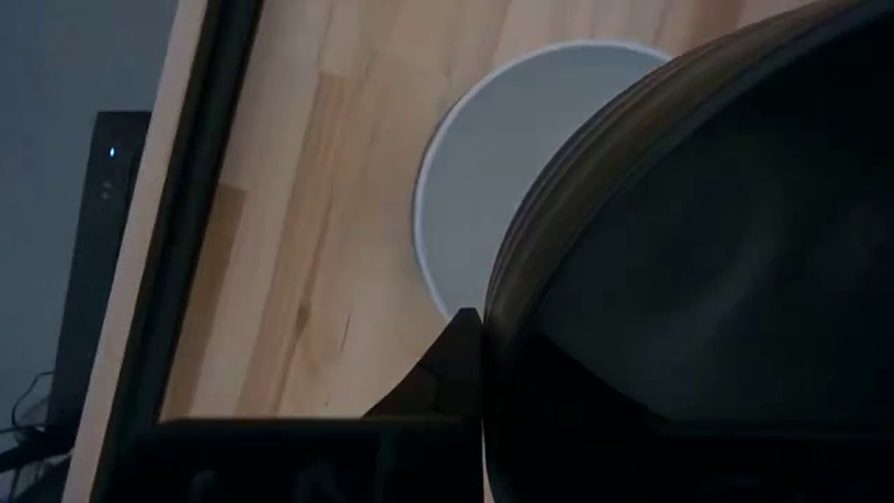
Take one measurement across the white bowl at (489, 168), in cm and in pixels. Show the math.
True size ~ 17.2 cm
Opposite edges: (420, 270), (593, 39)
Apparent size = sqrt((593 - 420)**2 + (270 - 39)**2) = 289 px
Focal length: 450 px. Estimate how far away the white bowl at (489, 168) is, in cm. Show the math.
Depth = focal length * true size / apparent size = 450 * 17.2 / 289 = 26.8 cm
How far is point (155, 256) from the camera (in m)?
0.244
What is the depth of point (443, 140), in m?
0.262
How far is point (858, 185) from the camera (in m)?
0.122
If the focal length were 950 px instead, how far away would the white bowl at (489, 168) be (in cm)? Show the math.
Depth = focal length * true size / apparent size = 950 * 17.2 / 289 = 56.5 cm
